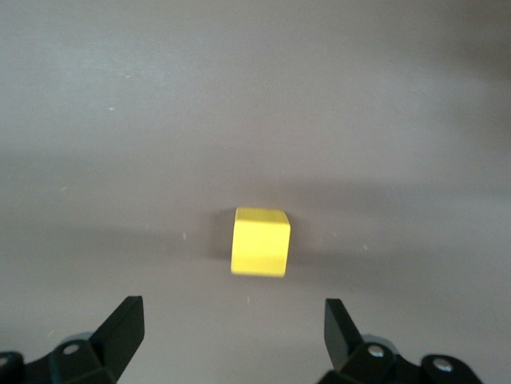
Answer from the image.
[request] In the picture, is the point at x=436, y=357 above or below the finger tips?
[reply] below
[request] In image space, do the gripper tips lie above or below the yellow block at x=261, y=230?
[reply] below
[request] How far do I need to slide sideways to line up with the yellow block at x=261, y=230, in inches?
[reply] right: 0.6in
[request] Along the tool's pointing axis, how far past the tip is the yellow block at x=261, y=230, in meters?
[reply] approx. 0.111m
